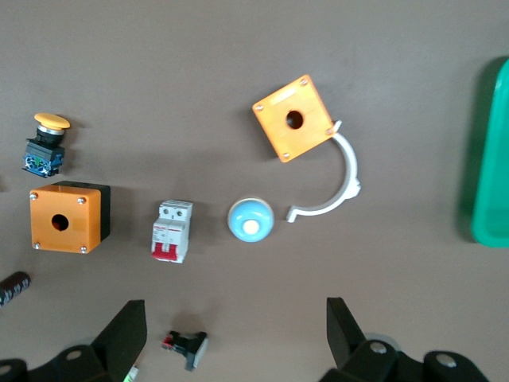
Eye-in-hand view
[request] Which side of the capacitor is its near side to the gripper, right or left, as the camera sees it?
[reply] Right
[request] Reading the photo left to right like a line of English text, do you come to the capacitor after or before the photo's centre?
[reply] Before
